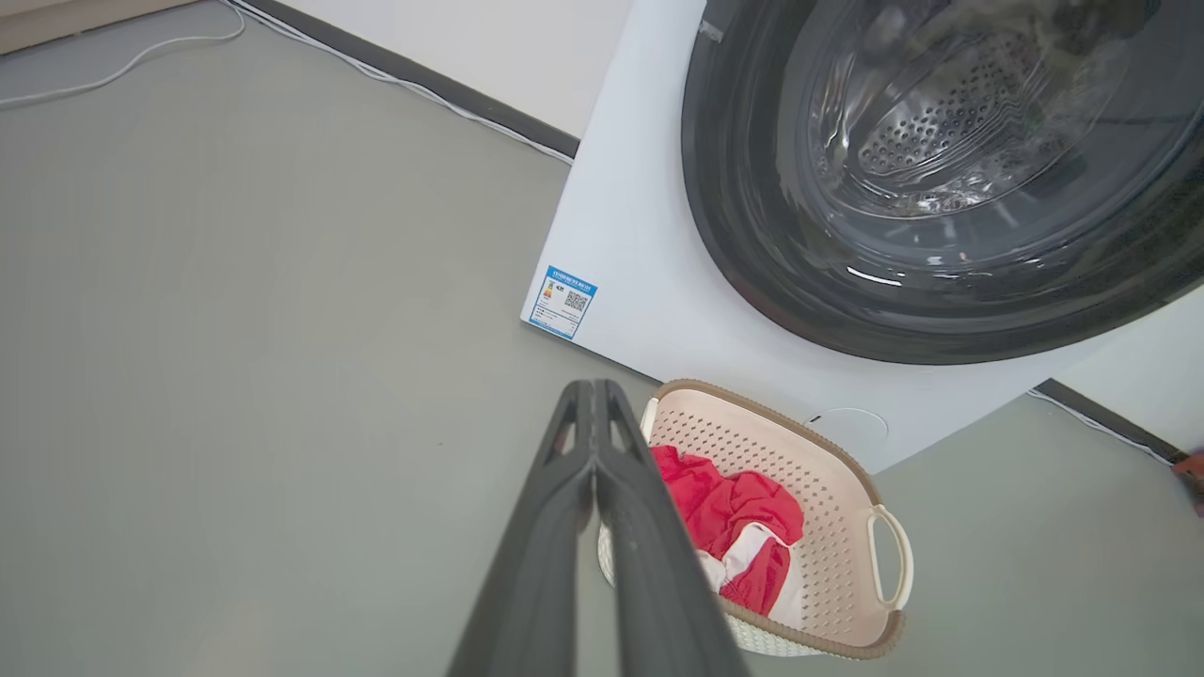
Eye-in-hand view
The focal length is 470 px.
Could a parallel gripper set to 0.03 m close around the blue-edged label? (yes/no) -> No.
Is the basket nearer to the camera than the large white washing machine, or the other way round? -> The large white washing machine.
